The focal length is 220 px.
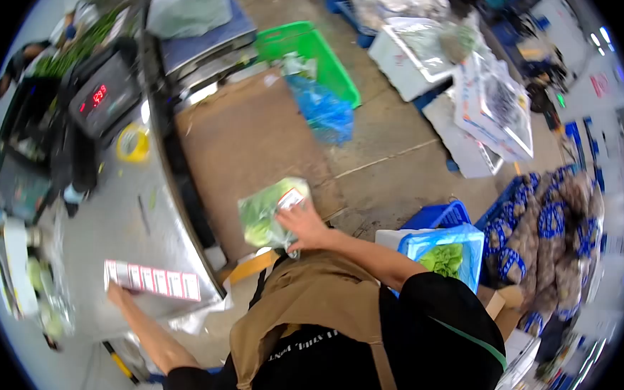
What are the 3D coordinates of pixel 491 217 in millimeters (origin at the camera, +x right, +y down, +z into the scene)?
(1492, 186, 1357)

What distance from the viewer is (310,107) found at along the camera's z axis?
1168mm

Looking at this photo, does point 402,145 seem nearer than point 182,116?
No

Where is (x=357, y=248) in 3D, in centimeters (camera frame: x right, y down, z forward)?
(9.8, 11.3, 45.0)

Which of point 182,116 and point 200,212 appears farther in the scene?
point 200,212

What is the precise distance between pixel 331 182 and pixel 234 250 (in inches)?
16.13

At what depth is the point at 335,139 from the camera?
3.493ft

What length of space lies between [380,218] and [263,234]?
99.0cm

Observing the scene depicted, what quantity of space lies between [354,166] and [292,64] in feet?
2.60

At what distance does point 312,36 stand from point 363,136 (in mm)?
733

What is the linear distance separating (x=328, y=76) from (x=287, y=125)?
0.68 metres

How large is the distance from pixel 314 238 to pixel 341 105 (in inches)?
29.75

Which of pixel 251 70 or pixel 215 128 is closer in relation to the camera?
pixel 215 128

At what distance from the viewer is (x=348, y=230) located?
1.31 m

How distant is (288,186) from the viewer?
0.63 m

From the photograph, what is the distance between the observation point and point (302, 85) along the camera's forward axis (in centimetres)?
127.1

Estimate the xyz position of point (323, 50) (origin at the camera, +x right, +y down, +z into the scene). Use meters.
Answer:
(0.068, -0.857, 1.096)

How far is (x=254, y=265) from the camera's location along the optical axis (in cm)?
131.1

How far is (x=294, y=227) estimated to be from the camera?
0.54m

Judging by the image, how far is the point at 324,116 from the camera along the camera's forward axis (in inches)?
38.29

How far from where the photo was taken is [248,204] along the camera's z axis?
61.1 centimetres

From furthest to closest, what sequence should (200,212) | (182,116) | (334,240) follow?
(200,212) → (182,116) → (334,240)

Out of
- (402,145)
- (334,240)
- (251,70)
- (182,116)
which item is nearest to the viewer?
(334,240)
